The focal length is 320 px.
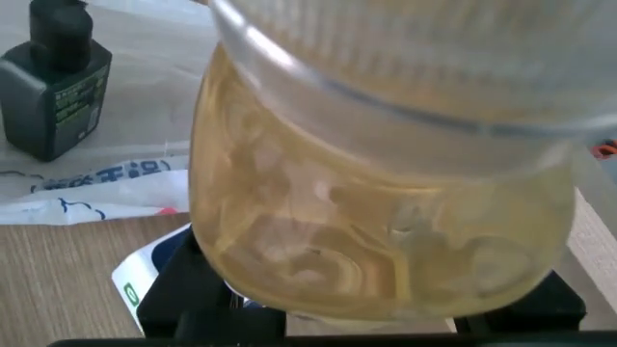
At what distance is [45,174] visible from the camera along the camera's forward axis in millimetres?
274

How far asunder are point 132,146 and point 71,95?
0.319ft

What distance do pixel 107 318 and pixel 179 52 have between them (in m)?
0.259

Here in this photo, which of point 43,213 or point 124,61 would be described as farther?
point 124,61

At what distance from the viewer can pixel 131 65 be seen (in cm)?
33.9

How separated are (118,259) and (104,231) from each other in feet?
0.090

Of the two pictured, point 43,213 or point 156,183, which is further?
point 156,183

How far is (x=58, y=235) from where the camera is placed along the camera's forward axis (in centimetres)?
25.6

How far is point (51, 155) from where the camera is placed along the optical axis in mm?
270

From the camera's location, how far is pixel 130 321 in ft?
0.834

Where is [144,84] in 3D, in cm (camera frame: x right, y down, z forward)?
(-18.5, -9.9, 35.9)

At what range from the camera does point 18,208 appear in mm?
207

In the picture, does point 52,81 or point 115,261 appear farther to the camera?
point 115,261

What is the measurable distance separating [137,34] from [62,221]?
0.183 meters

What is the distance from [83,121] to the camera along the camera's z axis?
0.915ft

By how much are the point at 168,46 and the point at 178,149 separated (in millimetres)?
109

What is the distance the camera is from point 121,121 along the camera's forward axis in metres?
0.334

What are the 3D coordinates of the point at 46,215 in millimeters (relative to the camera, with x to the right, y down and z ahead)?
(-176, 30, 213)

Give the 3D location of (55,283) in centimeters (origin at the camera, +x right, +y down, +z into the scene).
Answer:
(-19.3, 8.7, 24.1)

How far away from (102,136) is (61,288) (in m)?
0.148

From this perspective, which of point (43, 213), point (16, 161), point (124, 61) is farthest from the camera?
point (124, 61)

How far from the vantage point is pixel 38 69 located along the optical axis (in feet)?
0.698

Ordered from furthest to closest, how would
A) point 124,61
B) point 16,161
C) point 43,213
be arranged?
point 124,61 > point 16,161 > point 43,213
